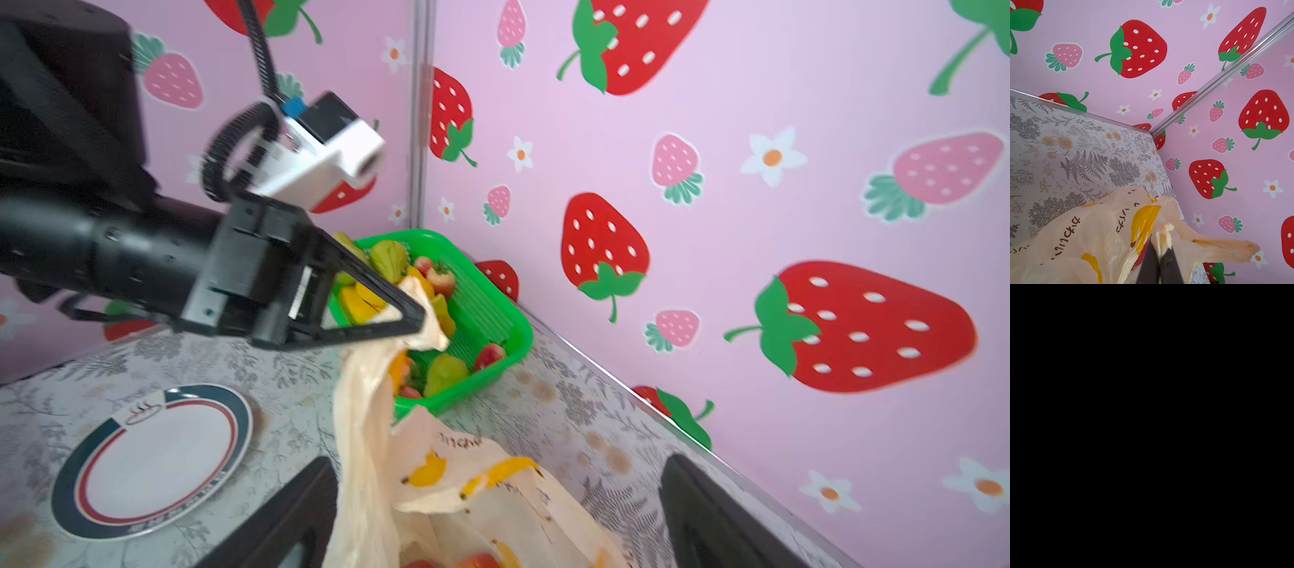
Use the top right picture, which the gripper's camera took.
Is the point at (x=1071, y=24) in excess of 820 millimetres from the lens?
nope
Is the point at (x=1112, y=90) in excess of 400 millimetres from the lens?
yep
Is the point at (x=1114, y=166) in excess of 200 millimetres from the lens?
yep
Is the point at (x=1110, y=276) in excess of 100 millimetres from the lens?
yep
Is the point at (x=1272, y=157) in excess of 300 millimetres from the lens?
yep
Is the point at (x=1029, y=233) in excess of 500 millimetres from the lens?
nope
